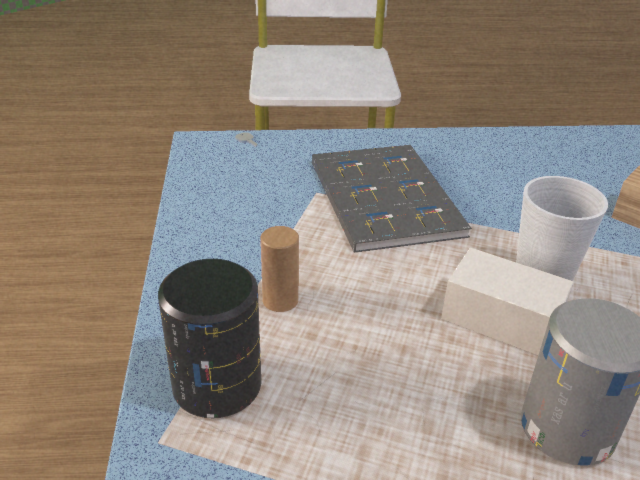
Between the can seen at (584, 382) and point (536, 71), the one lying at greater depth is point (536, 71).
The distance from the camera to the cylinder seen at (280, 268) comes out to 61.6 centimetres.
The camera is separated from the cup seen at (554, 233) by 61.0 centimetres.
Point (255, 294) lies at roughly 50.6 centimetres from the camera.
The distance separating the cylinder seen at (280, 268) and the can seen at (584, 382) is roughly 27.3 centimetres.
